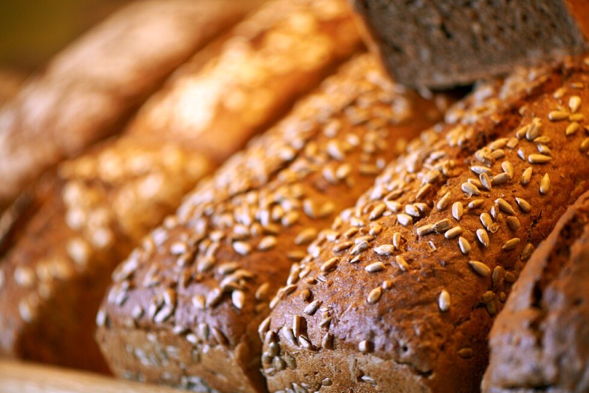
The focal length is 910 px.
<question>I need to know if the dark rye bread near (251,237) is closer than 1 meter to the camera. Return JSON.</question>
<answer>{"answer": true}</answer>
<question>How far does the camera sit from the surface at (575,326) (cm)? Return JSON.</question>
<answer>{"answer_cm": 32.3}</answer>
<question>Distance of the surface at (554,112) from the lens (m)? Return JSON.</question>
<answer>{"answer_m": 0.404}</answer>
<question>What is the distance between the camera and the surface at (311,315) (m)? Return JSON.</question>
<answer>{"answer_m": 0.387}</answer>
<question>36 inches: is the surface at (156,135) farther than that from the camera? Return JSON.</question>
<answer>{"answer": false}</answer>
